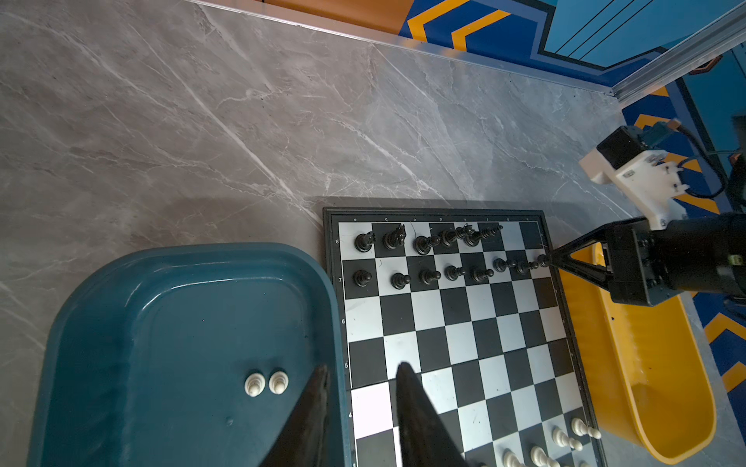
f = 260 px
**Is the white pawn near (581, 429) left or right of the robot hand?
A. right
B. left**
A

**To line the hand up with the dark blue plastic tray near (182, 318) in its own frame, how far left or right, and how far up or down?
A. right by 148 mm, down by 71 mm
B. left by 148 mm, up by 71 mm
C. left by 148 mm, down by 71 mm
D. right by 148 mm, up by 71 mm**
C

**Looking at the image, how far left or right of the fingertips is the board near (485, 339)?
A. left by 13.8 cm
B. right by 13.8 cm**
B

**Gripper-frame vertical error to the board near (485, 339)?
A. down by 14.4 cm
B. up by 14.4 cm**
A

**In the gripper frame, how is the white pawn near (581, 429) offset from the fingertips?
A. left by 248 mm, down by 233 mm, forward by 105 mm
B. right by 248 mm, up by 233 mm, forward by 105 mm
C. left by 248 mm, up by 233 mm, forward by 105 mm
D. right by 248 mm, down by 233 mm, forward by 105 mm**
D

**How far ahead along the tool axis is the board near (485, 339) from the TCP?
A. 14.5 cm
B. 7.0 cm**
A

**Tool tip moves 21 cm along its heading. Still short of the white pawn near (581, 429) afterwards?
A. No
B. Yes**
A

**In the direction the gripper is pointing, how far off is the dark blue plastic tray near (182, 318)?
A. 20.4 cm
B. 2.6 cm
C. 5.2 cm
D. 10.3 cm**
D

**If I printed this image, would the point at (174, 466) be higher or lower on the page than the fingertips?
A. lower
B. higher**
A

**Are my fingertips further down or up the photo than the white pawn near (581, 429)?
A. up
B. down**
A

